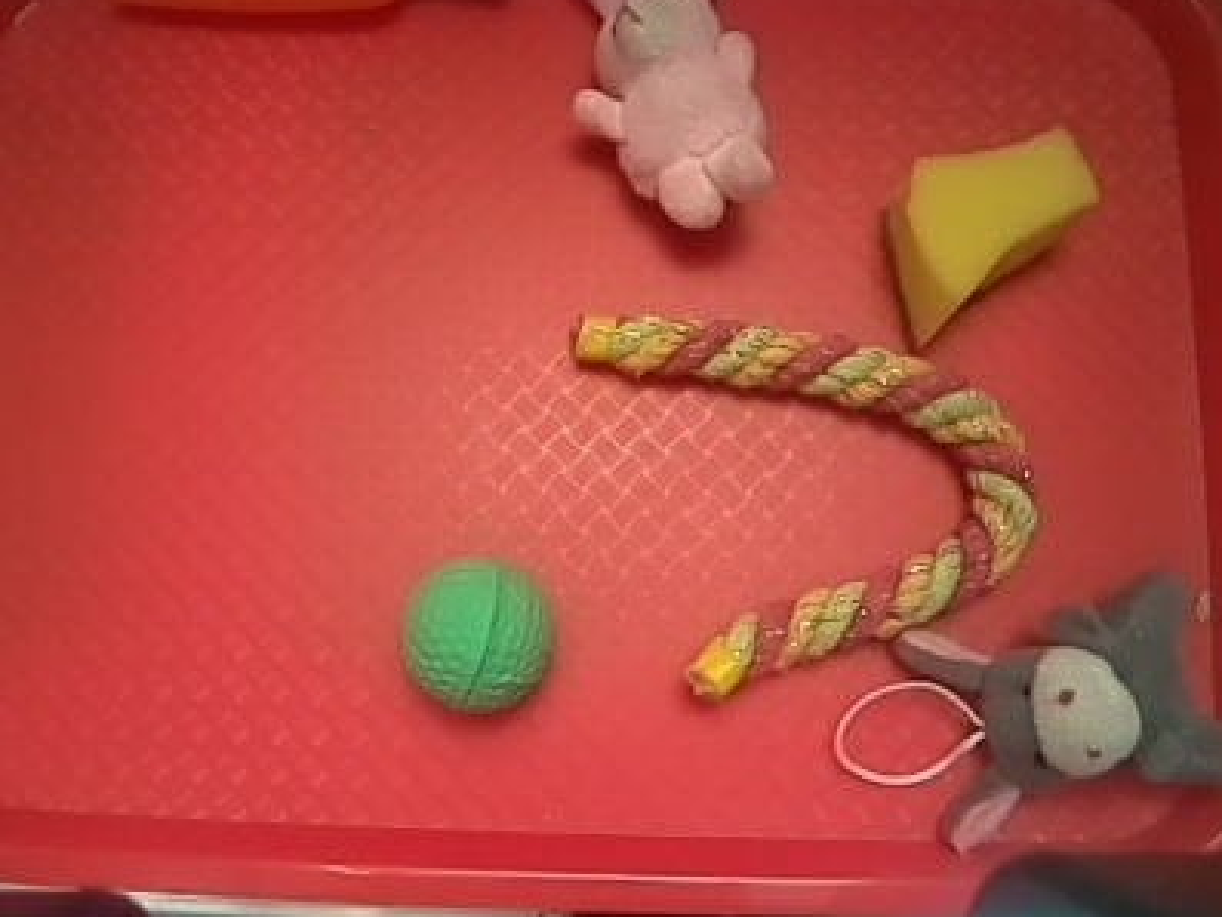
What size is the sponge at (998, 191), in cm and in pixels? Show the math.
Real size ≈ 6.1 cm
Edges: (898, 272), (1069, 136)
Apparent size = √((1069 - 898)² + (272 - 136)²) = 218 px
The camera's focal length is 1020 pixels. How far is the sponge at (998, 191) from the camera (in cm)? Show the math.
Distance = focal length · real size / apparent size = 1020 · 6.1 / 218 = 28.5 cm
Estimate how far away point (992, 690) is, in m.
0.269
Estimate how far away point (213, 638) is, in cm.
29.3
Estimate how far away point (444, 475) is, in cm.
29.5
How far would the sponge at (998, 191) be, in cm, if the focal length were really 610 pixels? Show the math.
Distance = focal length · real size / apparent size = 610 · 6.1 / 218 = 17.1 cm
